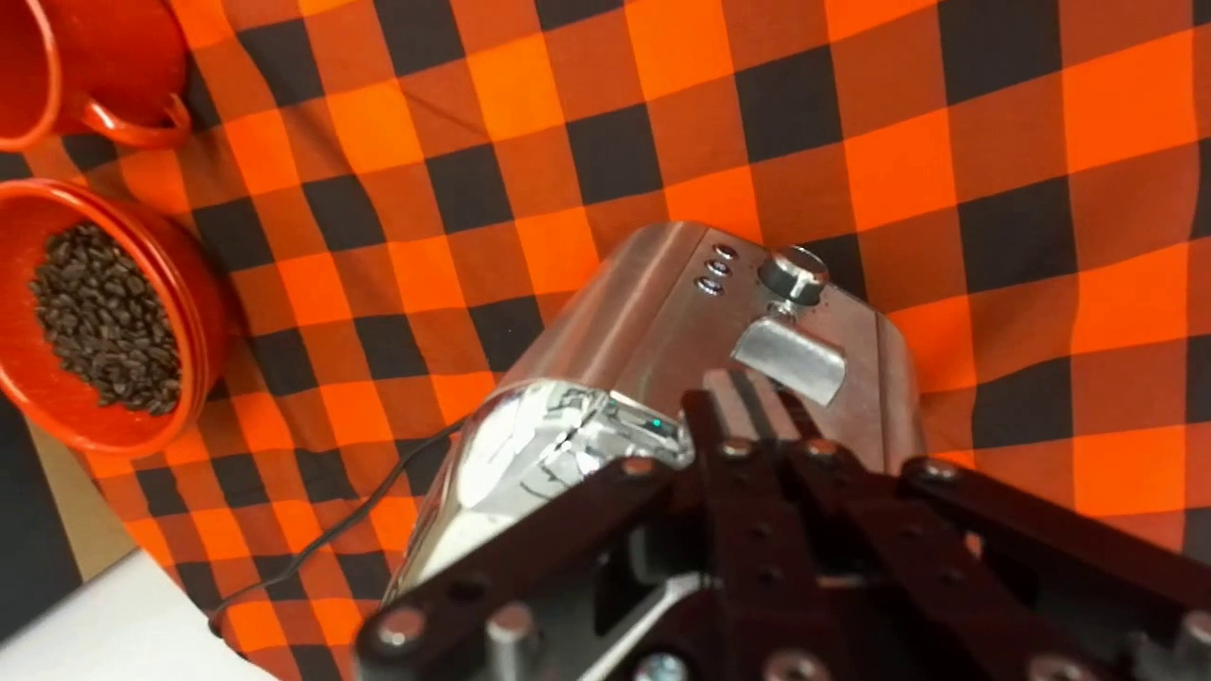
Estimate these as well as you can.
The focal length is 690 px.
**Exceeds 10 millimeters in width: the knob?**
Yes.

